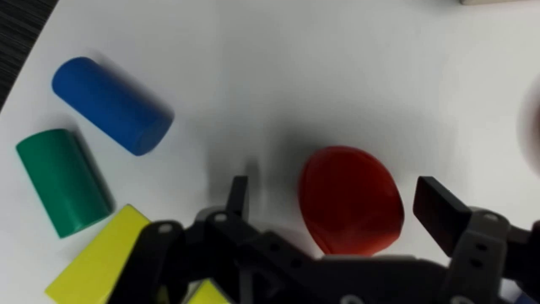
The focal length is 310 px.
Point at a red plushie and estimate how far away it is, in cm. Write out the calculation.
Location: (350, 202)
Edges: (303, 220), (394, 181)
Size in pixels = √((394 − 303)² + (220 − 181)²) = 99 px
True size ≈ 5.1 cm
Depth = focal length × true size ÷ size in pixels = 310 × 5.1 ÷ 99 = 16.0 cm
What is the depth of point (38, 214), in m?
0.205
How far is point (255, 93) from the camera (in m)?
0.192
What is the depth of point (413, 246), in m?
0.188
